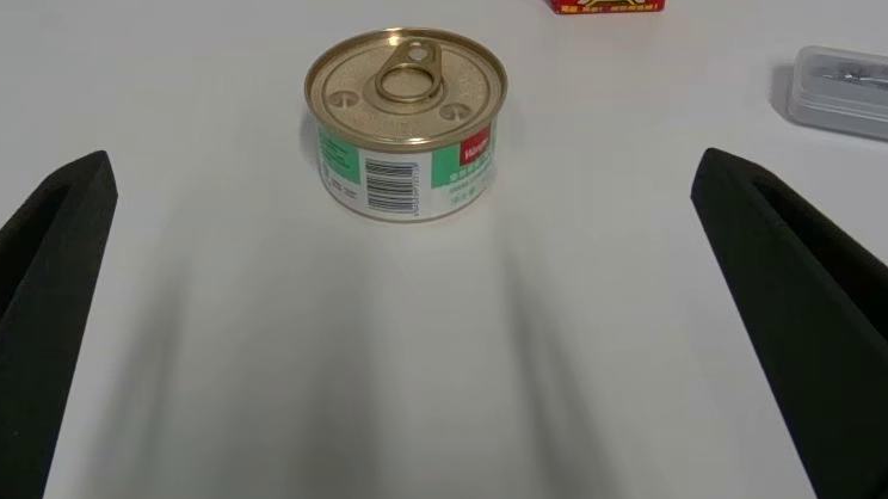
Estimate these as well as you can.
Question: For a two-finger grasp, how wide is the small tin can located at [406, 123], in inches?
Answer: 2.3 in.

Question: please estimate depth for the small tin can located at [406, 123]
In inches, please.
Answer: 9.5 in.

